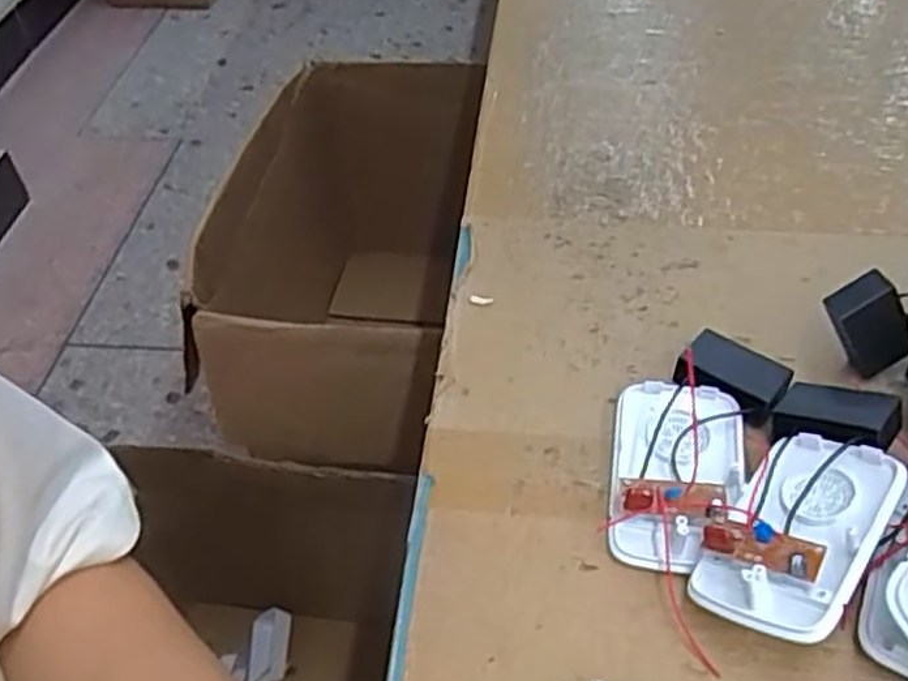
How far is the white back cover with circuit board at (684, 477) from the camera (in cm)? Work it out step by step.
Edges: (676, 383), (676, 573)
Actual span ~ 8.4 cm
Apparent span = 573 - 383 = 190 px
Focal length ~ 870 px
Distance from the camera = focal length * actual span / apparent span = 870 * 8.4 / 190 = 38.5 cm
